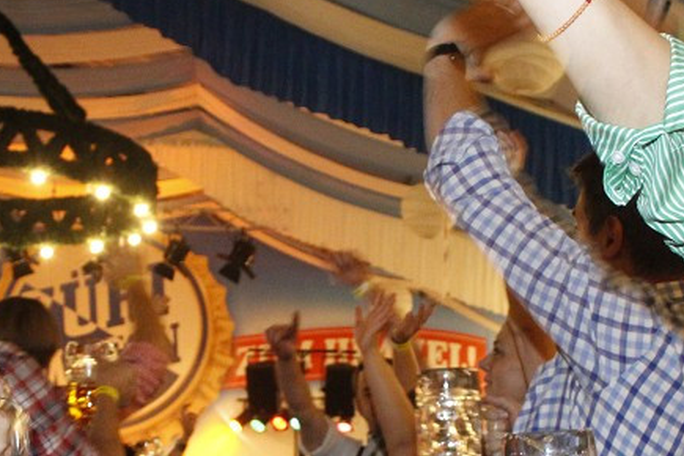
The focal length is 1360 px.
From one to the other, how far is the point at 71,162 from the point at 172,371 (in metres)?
8.26

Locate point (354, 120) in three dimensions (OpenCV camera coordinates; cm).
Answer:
(5, -46, 596)

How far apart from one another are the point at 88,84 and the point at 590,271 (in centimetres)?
706

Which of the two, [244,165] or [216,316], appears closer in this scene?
[244,165]

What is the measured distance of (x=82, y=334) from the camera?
1335 centimetres

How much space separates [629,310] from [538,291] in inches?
4.6

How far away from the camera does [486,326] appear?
12745mm

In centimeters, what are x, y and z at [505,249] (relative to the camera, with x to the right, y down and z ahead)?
(21, 3, 176)

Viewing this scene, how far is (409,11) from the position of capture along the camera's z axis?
17.2 feet

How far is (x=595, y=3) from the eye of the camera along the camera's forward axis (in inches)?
38.2

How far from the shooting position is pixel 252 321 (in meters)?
13.4

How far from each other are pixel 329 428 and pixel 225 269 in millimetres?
6813

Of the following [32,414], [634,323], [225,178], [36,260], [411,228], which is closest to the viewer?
[634,323]

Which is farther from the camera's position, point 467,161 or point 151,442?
point 151,442

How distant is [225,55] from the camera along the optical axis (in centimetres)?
630

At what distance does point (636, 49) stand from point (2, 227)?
532 cm

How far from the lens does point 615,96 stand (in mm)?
985

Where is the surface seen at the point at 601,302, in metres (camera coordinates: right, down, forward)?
(0.32, 0.09, 1.71)

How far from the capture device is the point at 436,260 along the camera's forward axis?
8294mm

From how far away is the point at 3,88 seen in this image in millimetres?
8242

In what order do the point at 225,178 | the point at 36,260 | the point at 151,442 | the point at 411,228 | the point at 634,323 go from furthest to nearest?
1. the point at 36,260
2. the point at 225,178
3. the point at 411,228
4. the point at 151,442
5. the point at 634,323

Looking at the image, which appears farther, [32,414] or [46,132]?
[46,132]

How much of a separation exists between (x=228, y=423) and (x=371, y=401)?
1005 cm
